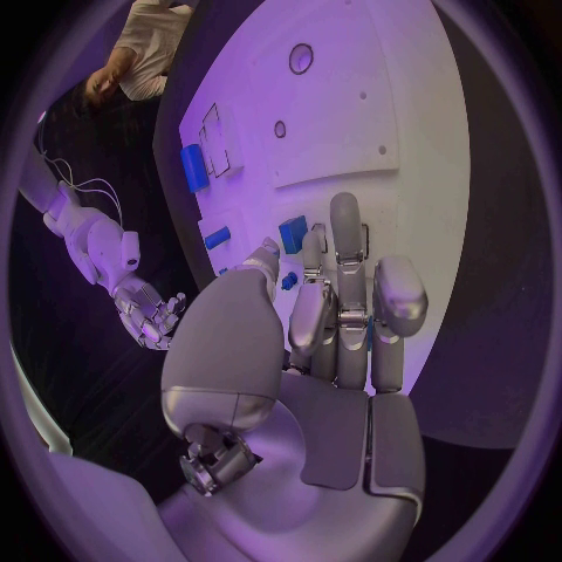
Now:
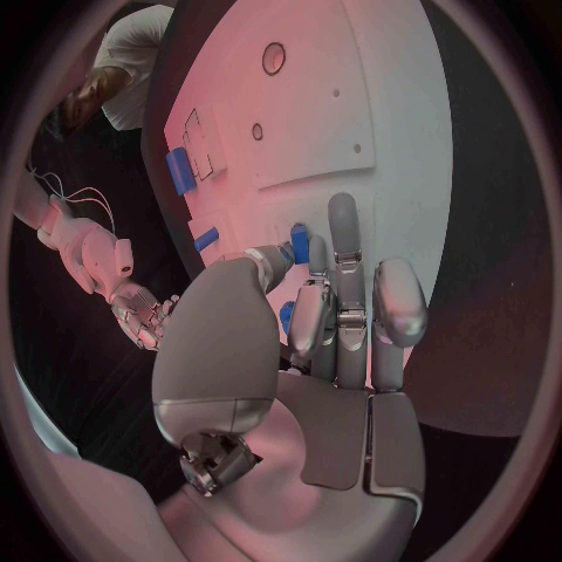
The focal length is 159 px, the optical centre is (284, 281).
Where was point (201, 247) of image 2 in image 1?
[211, 246]
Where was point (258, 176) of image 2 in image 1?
[277, 174]
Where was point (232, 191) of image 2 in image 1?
[248, 190]
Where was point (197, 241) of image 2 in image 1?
[207, 240]
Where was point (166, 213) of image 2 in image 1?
[175, 212]
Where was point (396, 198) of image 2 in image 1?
[417, 201]
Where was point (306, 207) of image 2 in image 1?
[326, 208]
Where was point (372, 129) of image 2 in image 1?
[396, 133]
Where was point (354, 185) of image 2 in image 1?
[376, 187]
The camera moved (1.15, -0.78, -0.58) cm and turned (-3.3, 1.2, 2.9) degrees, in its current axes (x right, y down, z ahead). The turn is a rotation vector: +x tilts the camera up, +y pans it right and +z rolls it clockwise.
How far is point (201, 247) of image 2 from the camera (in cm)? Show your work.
Match in image 1: (211, 246)
Lens distortion: too large to triangulate
Depth by eye ≈ 20.2 cm
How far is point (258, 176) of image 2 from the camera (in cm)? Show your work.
Match in image 1: (277, 174)
Lens distortion: too large to triangulate
Depth by eye ≈ 13.5 cm
